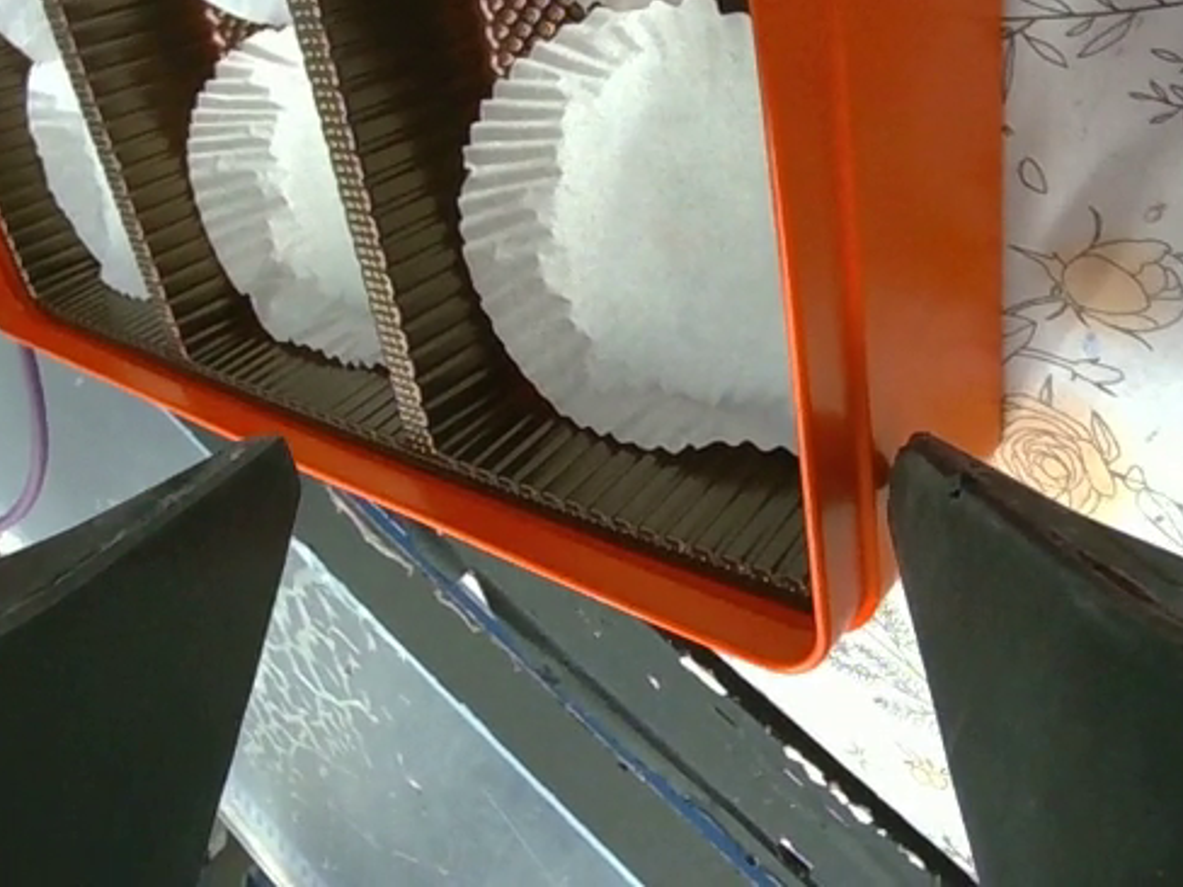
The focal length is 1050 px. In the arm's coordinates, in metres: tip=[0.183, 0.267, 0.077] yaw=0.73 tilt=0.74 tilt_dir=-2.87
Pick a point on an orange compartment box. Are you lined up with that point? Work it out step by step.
Orange compartment box: at (723, 536)
Spot straight below the gripper: (834, 254)
Offset right in the picture: about 0.006 m, ignoring height (the point only appears left of the landing spot because of the viewpoint)
Offset up in the picture: about -0.036 m
Picture right, in the arm's axes = (cos(yaw), sin(yaw)) = (cos(0.73), sin(0.73)) = (0.745, 0.667)
Picture up, in the arm's axes = (-sin(yaw), cos(yaw)) = (-0.667, 0.745)
Move = offset right * picture right + offset up * picture up = 0.006 * (0.745, 0.667) + (-0.036) * (-0.667, 0.745) = (0.028, -0.023) m
New position = tip + move = (0.183, 0.267) + (0.028, -0.023) = (0.211, 0.244) m
Distance to move = sqrt(0.028^2 + (-0.023)^2) = 0.036 m
Lined up (within 0.02 m)? 0.036 >= 0.02, so no
